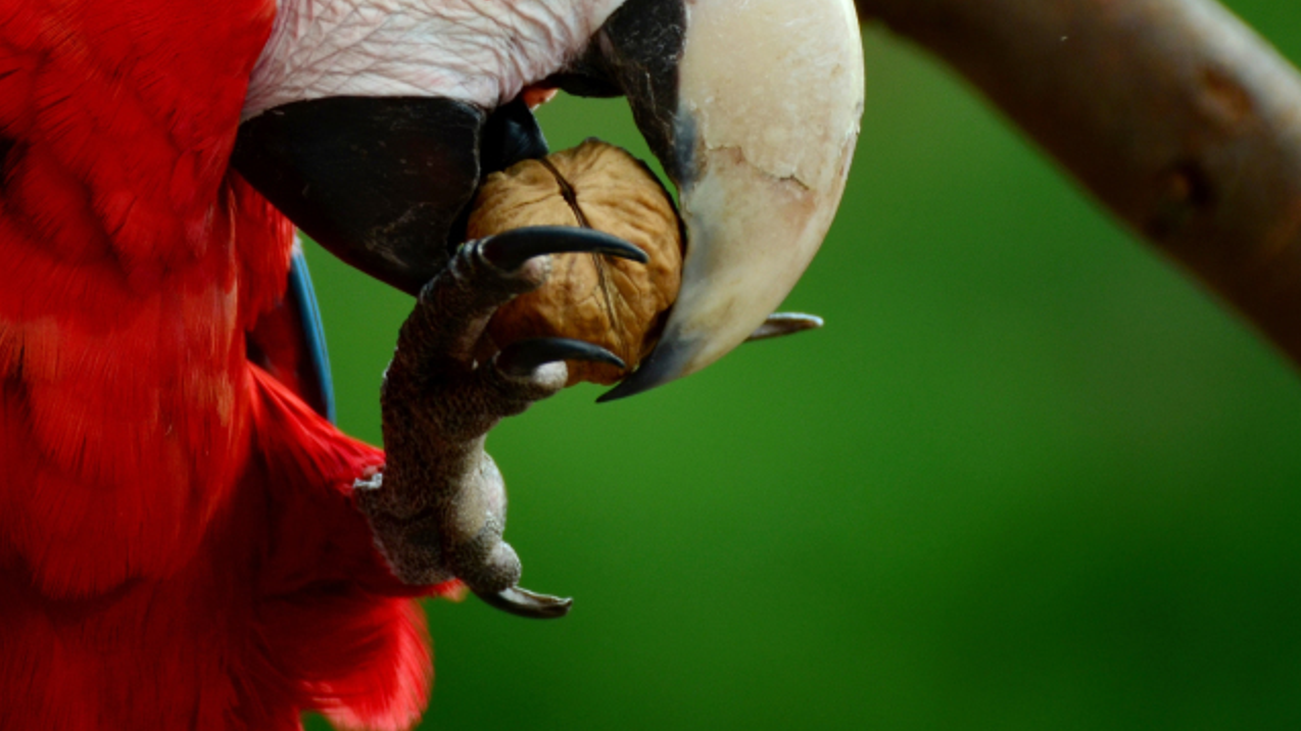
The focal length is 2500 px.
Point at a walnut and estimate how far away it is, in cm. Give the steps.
Location: (589, 278)
Edge pixels: (558, 152), (623, 376)
Span in the image = √((623 - 558)² + (376 - 152)²) = 233 px
Real span ≈ 3.5 cm
Distance = focal length · real span / span in the image = 2500 · 3.5 / 233 = 37.6 cm
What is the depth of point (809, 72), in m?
0.373
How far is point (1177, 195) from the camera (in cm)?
52.9
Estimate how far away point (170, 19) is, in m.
0.363
